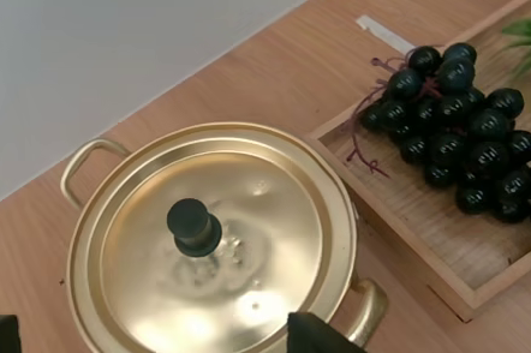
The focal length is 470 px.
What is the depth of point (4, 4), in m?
0.32
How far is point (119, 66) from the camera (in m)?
0.40
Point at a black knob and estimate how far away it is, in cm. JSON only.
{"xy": [196, 229], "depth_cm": 24.5}
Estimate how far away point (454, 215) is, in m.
0.30
